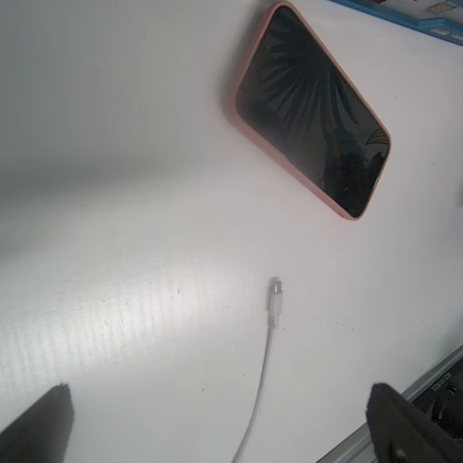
Measured against the claw, the phone at pixel x=297, y=105 lies right.
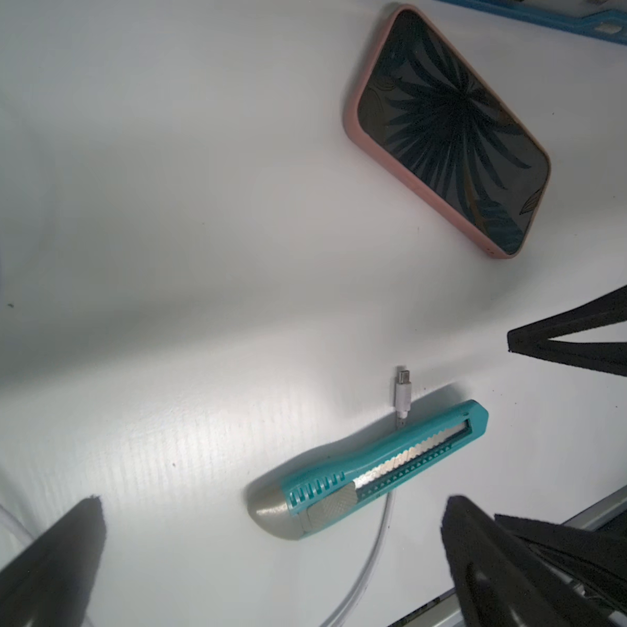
Measured against the claw, the teal utility knife at pixel x=320, y=495 lies right.
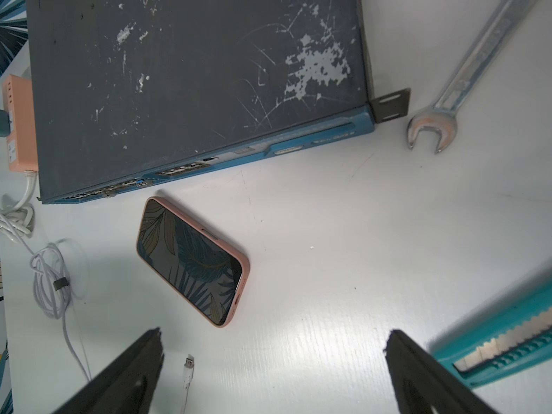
Measured against the claw, the teal utility knife at pixel x=508, y=342 lies right.
